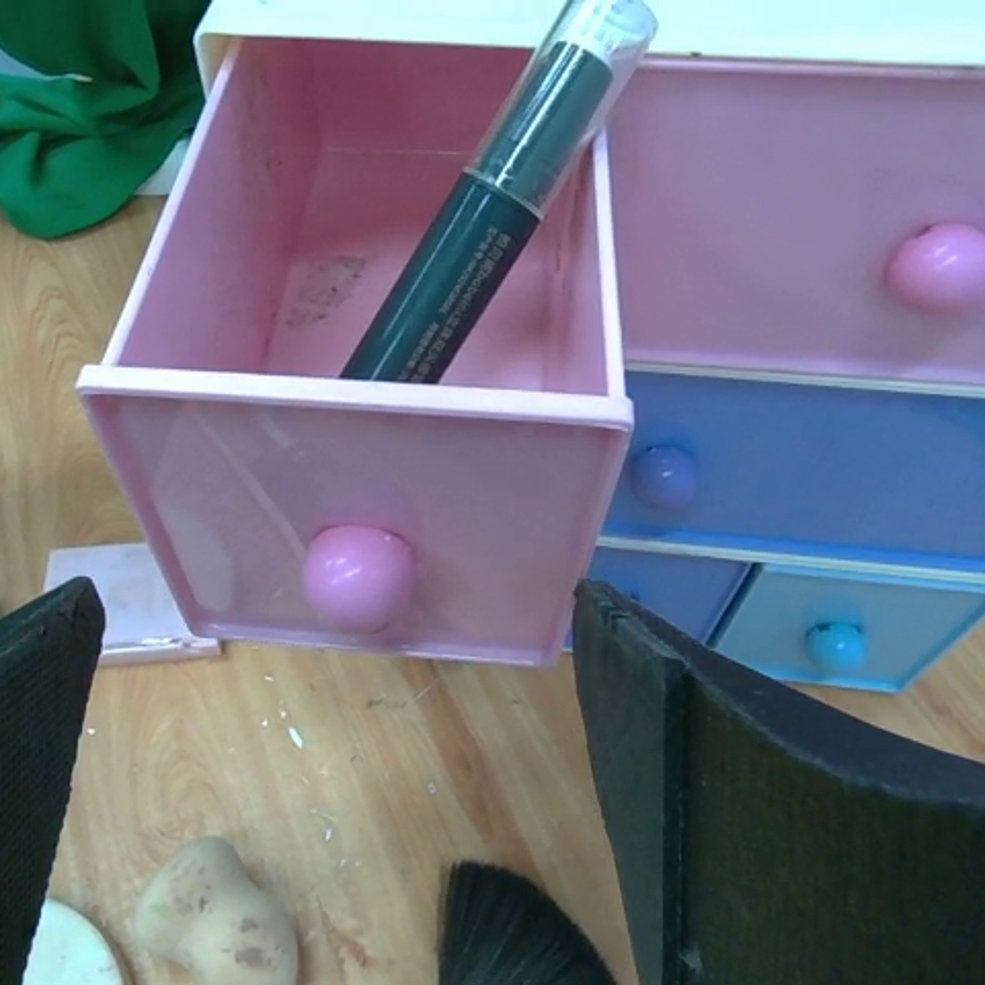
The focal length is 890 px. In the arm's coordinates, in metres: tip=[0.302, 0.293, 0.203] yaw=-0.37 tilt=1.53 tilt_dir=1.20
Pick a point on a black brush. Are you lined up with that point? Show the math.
Black brush: at (518, 942)
Spot straight below the gripper: (338, 602)
Error right in the image ≈ 0.050 m
Error up in the image ≈ -0.018 m
Image right, in the arm's axes = (cos(yaw), sin(yaw)) = (cos(-0.37), sin(-0.37)) = (0.932, -0.362)
Image up, in the arm's axes = (-sin(yaw), cos(yaw)) = (0.362, 0.932)
Move = error right × image right + error up × image up = 0.050 × (0.932, -0.362) + (-0.018) × (0.362, 0.932) = (0.040, -0.035) m
New position = tip + move = (0.302, 0.293) + (0.040, -0.035) = (0.342, 0.258) m
Distance to move = √(0.040² + (-0.035)²) = 0.053 m
Lined up (within 0.02 m)? 0.053 ≥ 0.02, so no
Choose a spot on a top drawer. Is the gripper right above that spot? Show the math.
Top drawer: at (922, 226)
Spot straight below the gripper: (338, 602)
Error right in the image ≈ 0.120 m
Error up in the image ≈ 0.079 m
Image right, in the arm's axes = (cos(yaw), sin(yaw)) = (cos(-0.37), sin(-0.37)) = (0.932, -0.362)
Image up, in the arm's axes = (-sin(yaw), cos(yaw)) = (0.362, 0.932)
Move = error right × image right + error up × image up = 0.120 × (0.932, -0.362) + 0.079 × (0.362, 0.932) = (0.140, 0.030) m
New position = tip + move = (0.302, 0.293) + (0.140, 0.030) = (0.442, 0.323) m
Distance to move = √(0.140² + 0.030²) = 0.143 m
Lined up (within 0.02 m)? 0.143 ≥ 0.02, so no
